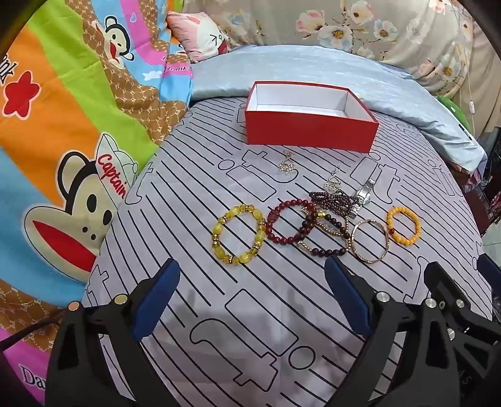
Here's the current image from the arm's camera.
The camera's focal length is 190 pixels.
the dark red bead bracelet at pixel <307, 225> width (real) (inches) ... 2
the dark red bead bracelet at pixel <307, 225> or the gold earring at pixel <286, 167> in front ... dark red bead bracelet
